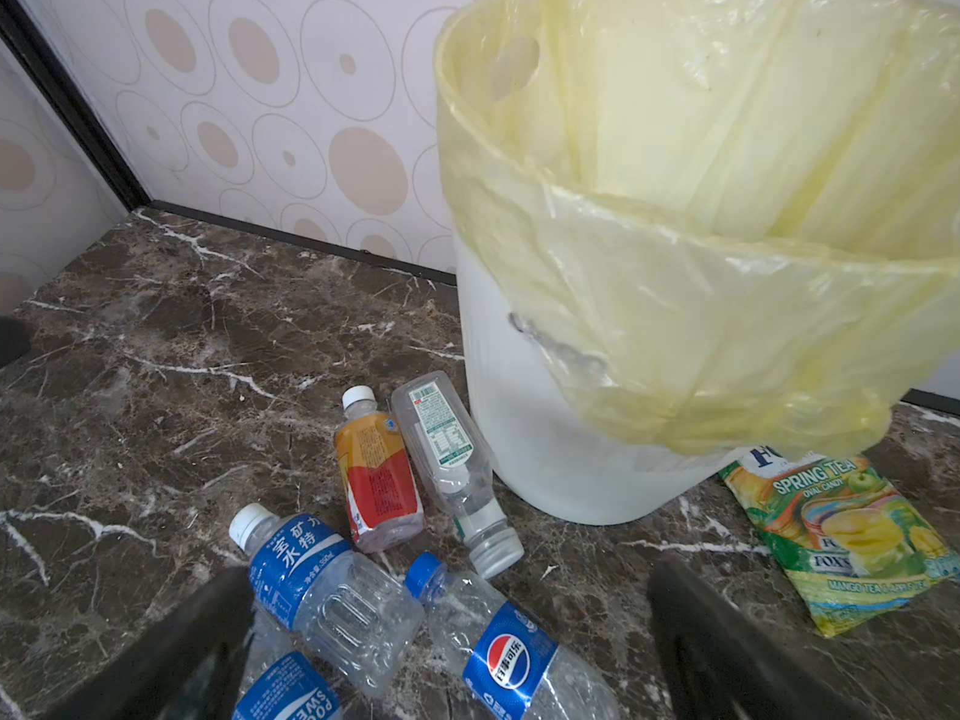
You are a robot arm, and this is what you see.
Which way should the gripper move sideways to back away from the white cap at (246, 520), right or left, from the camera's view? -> Right
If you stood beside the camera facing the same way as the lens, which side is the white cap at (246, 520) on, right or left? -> Left
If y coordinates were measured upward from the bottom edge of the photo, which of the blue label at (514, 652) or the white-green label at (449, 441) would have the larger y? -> The white-green label
